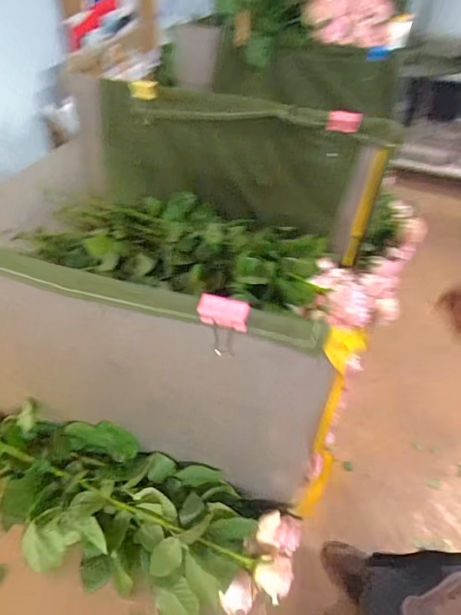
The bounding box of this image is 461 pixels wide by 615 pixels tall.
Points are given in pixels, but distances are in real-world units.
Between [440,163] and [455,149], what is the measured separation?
0.091 m

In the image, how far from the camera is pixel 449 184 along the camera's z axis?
2131mm

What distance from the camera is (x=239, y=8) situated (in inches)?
34.74

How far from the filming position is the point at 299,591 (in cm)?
111.4

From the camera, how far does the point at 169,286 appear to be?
23.59 inches

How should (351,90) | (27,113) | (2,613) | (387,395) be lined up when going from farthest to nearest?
1. (387,395)
2. (27,113)
3. (351,90)
4. (2,613)

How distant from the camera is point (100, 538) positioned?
1.601 feet

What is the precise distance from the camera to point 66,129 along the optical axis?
1423 millimetres

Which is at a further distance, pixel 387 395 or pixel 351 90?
pixel 387 395

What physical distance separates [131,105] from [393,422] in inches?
53.41

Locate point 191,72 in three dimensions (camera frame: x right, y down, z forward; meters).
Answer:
(-0.098, -0.585, 1.029)

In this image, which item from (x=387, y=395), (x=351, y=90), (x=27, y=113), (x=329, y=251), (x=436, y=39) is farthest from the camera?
(x=436, y=39)

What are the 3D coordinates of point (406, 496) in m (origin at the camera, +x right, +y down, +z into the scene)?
(0.580, 0.622, 1.358)

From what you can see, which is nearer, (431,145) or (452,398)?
(452,398)

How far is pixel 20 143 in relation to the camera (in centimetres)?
135.6

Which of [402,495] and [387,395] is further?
[387,395]

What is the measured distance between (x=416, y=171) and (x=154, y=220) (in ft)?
6.174

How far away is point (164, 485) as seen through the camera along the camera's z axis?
520 mm

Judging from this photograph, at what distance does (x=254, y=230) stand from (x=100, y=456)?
38.5 cm

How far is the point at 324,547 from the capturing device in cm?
119.8

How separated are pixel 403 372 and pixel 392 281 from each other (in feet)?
3.007

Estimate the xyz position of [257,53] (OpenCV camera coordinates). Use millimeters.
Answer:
(56, -527, 859)

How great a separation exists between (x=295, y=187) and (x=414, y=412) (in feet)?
3.928
